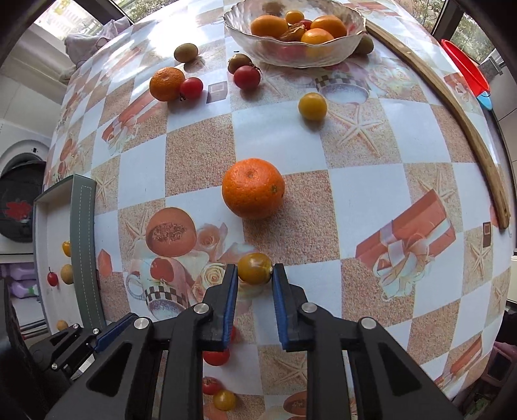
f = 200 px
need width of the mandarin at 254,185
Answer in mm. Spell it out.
thirty-seven millimetres
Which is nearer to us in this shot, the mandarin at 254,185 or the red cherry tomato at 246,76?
the mandarin
